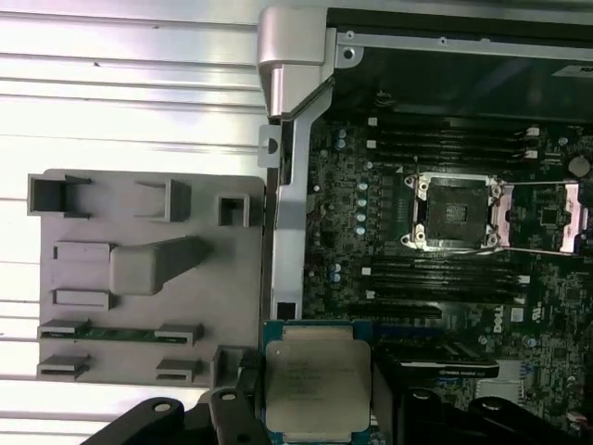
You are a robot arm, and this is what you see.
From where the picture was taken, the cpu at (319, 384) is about 14.4 cm away.
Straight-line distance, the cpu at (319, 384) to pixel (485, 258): 27.4 cm.
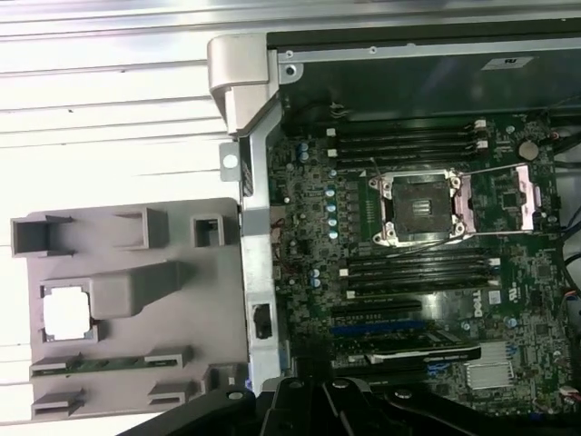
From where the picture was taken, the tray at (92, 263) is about 36.3 cm away.
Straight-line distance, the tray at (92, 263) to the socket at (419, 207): 33.6 cm.
